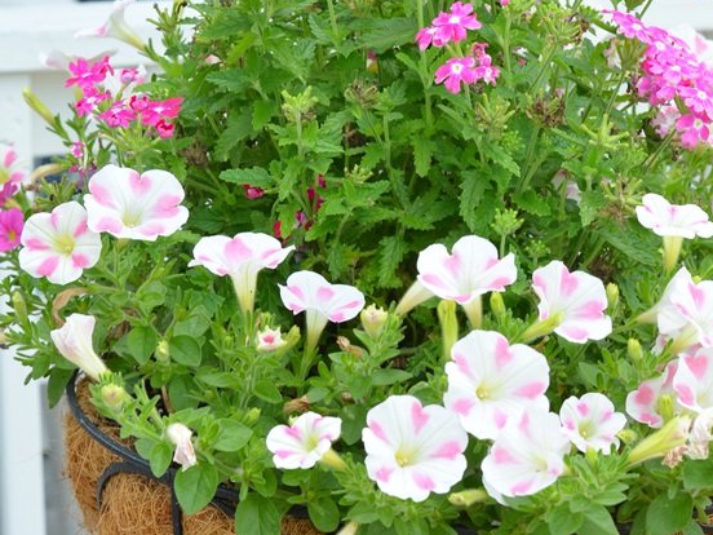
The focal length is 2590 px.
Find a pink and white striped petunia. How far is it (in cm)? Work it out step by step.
Pixel: (494, 381)
Endpoints: (443, 401), (547, 362)
Size in the image = sqrt((547 - 443)**2 + (401 - 362)**2) = 111 px
True size ~ 5.4 cm
Distance from the camera = focal length * true size / size in the image = 2590 * 5.4 / 111 = 126.0 cm
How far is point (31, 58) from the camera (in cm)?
198.3
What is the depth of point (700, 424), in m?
1.273
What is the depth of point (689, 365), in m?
1.303
